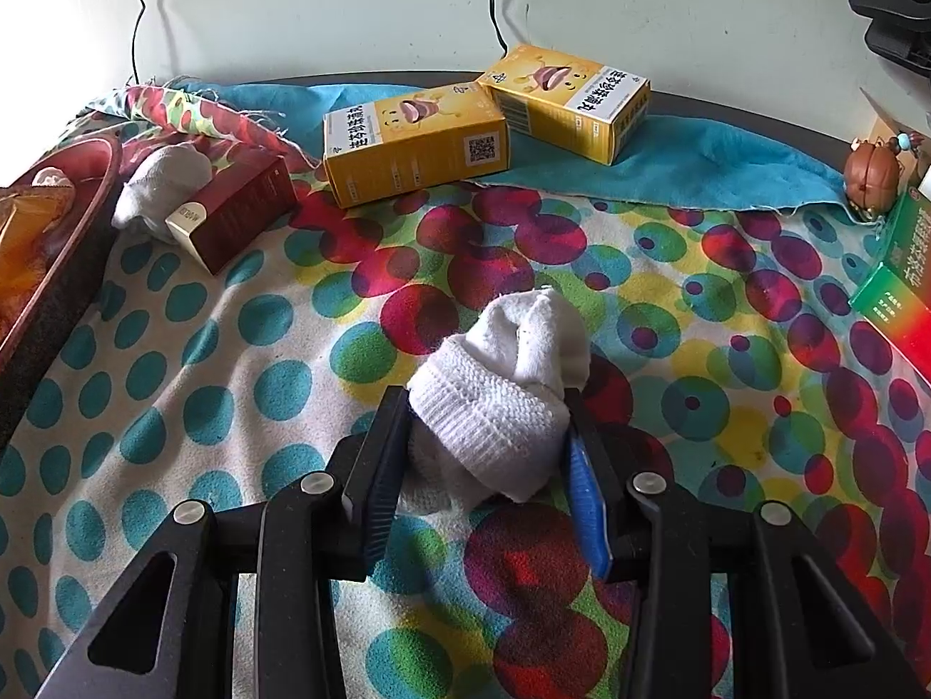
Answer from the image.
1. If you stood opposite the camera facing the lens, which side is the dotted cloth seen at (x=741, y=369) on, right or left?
left
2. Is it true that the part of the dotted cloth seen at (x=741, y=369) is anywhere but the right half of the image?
no
